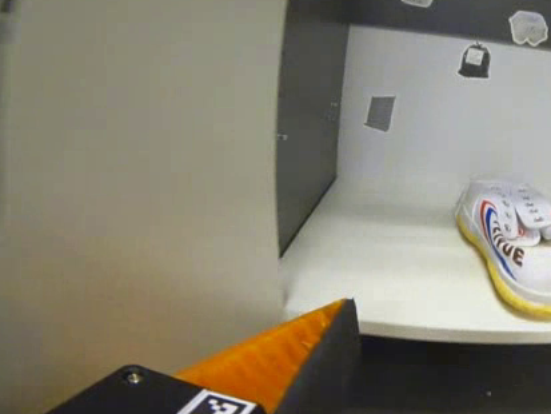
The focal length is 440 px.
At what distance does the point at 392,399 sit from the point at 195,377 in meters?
0.34

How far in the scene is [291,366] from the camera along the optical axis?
0.12 metres

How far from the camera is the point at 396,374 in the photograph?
16.31 inches

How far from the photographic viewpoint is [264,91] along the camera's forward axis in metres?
0.21

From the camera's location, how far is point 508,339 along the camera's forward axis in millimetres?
240

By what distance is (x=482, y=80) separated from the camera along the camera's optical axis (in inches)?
15.66

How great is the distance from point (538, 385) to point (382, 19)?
1.581 feet

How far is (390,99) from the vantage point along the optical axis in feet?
1.47

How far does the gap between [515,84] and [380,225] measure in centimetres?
22.8

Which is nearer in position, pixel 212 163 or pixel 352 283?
pixel 212 163

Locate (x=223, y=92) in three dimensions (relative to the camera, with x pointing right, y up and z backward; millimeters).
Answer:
(-25, 53, -179)

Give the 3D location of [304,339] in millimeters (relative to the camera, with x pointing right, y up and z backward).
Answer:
(6, -49, -135)

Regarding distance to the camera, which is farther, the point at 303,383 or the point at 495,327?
the point at 495,327

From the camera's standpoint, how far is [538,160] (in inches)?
16.38

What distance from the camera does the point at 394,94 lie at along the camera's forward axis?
0.44m

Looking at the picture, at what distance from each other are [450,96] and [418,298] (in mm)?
267

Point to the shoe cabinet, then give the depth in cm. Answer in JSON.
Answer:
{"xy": [470, 305], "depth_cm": 27.2}
